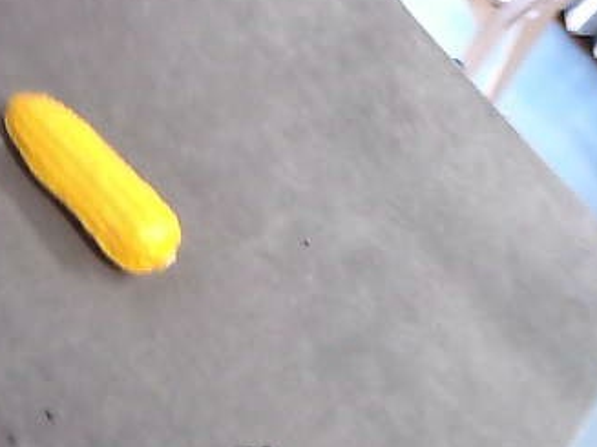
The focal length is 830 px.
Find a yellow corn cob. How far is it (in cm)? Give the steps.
Location: (126, 218)
Edges: (8, 100), (171, 263)
Span in pixels = √((171 − 8)² + (263 − 100)²) = 231 px
True span ≈ 14.4 cm
Distance from the camera = focal length × true span ÷ span in pixels = 830 × 14.4 ÷ 231 = 51.7 cm
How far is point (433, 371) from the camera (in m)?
0.607
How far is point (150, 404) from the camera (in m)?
0.472
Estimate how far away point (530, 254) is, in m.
0.757
